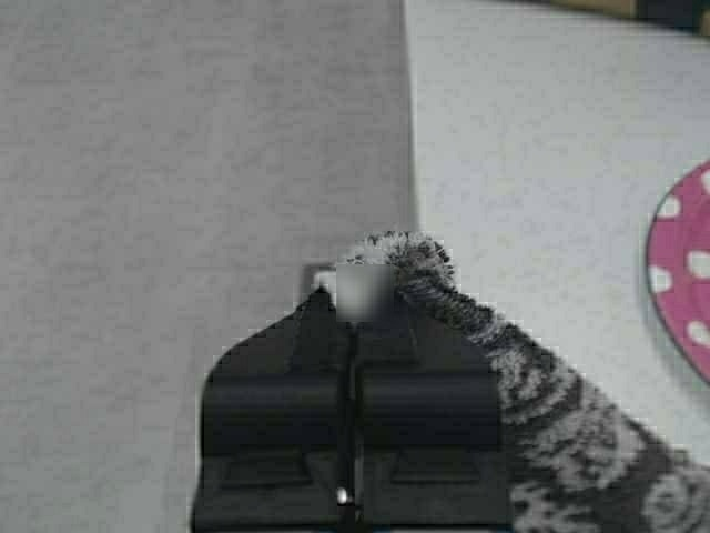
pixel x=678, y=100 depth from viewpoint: 16.3 inches
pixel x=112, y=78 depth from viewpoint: 19.8 inches
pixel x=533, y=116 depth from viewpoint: 16.5 inches
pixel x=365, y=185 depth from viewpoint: 15.9 inches
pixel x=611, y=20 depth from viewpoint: 19.3 inches
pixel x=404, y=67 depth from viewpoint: 18.5 inches
